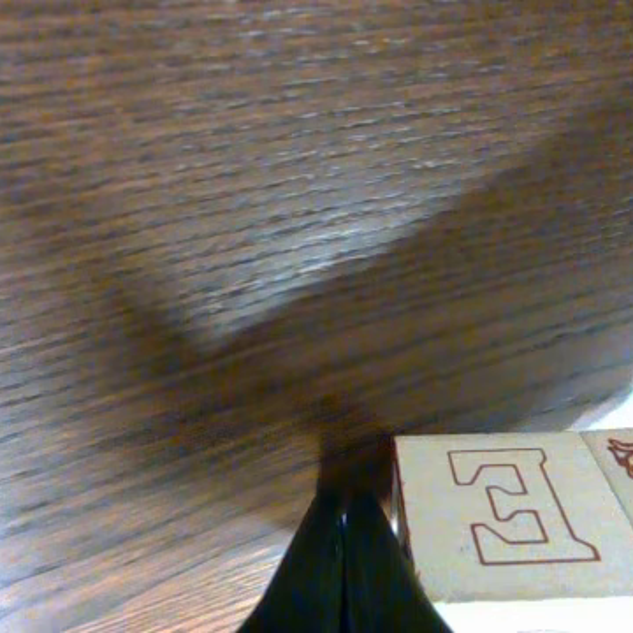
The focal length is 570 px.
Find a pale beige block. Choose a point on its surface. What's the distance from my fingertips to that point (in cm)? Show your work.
Where the fingertips would meet: at (344, 519), depth ≈ 9.5 cm
Pale beige block: at (526, 551), depth ≈ 7.6 cm
Forward = object depth - fingertip depth = 7.6 - 9.5 = -1.9 cm
Right of the fingertips ≈ 2.4 cm
Down from the fingertips ≈ -0.3 cm
Distance = √(forward² + right² + down²) = √((-1.9)² + 2.4² + (-0.3)²) = 3.1 cm
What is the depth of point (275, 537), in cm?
9.4
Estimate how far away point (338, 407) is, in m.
0.087
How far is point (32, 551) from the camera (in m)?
0.076
